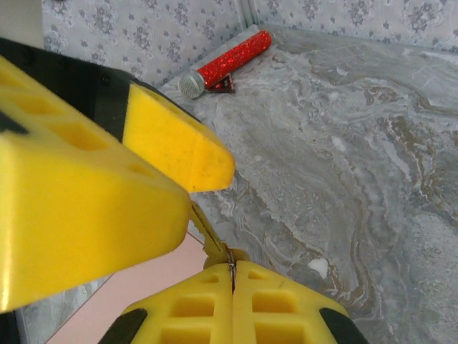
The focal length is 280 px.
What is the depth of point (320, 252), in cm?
29.7
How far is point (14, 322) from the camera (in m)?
0.345
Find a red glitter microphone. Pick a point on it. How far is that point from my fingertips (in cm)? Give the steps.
Where the fingertips would meet: pixel (233, 278), depth ≈ 9.4 cm
Red glitter microphone: pixel (199, 80), depth ≈ 53.5 cm
Ahead = object depth - fingertip depth = 53.5 - 9.4 = 44.1 cm
Right of the fingertips ≈ -6.1 cm
Down from the fingertips ≈ -21.0 cm
Straight-line distance = √(ahead² + right² + down²) = √(44.1² + (-6.1)² + (-21.0)²) = 49.2 cm
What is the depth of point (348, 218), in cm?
31.2
